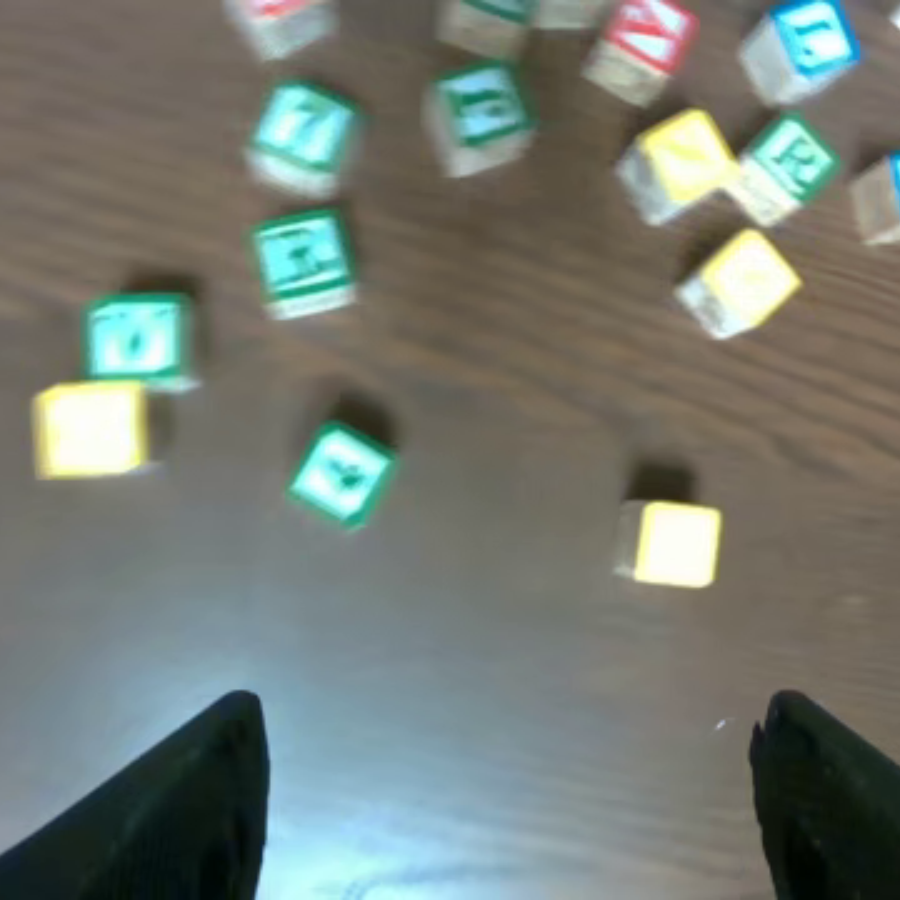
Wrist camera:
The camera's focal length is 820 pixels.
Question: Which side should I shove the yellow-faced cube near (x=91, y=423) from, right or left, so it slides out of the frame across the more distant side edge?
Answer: left

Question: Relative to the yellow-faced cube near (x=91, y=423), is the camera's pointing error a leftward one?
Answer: no

